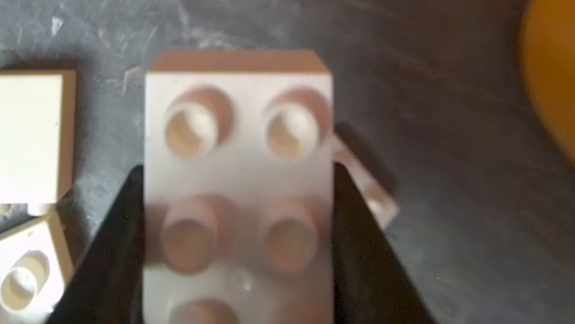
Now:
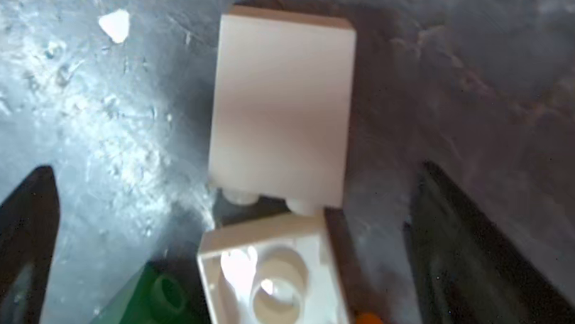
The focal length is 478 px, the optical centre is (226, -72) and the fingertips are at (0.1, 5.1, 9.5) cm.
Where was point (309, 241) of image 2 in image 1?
[40, 235]
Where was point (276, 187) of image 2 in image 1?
[13, 198]
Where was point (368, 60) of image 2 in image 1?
[91, 97]
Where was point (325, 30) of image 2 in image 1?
[42, 79]
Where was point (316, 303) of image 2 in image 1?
[50, 284]
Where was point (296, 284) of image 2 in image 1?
[33, 270]
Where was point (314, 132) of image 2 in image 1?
[39, 156]
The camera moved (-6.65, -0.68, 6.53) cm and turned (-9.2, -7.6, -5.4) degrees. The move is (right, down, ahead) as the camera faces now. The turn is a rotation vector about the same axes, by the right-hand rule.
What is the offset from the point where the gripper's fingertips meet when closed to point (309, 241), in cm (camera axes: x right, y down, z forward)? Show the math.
Same point in image 1: (40, 235)
Lens distortion: small
With the camera's turn undone = (40, 235) rotated by (9.2, 7.6, 5.4) degrees = (100, 113)
Shift in x = 100 − 309 = -209 px
Pixels from centre = 100 − 226 = -126 px
Depth = (focal length × move right − pixels from centre × move ahead) ÷ shift = (478 × (-6.65) − (-126) × 6.53) ÷ (-209) = (-3178.7 − (-822.78)) ÷ (-209) = -2355.92 ÷ (-209) = 11.3 cm
Right of the camera ≈ 2.0 cm
Down from the camera ≈ 6.9 cm
From the fingertips = (right, down, depth) − fingertips = (2.0, 6.9, 11.3) − (0.1, 5.1, 9.5) = (1.9, 1.8, 1.8) cm
Is that point where the fingertips would close? no
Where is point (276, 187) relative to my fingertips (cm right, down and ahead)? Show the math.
Same point in image 1: (13, 198)
Lens distortion: small
With the camera's turn undone = (13, 198) rotated by (9.2, 7.6, 5.4) degrees = (79, 79)
Shift in x = 79 − 276 = -197 px
Pixels from centre = 79 − 226 = -147 px
Depth = (focal length × move right − pixels from centre × move ahead) ÷ shift = (478 × (-6.65) − (-147) × 6.53) ÷ (-197) = (-3178.7 − (-959.91)) ÷ (-197) = -2218.79 ÷ (-197) = 11.3 cm
Right of the camera ≈ 1.2 cm
Down from the camera ≈ 5.7 cm
From the fingertips = (right, down, depth) − fingertips = (1.2, 5.7, 11.3) − (0.1, 5.1, 9.5) = (1.1, 0.6, 1.8) cm
Is that point where the fingertips would close? maybe
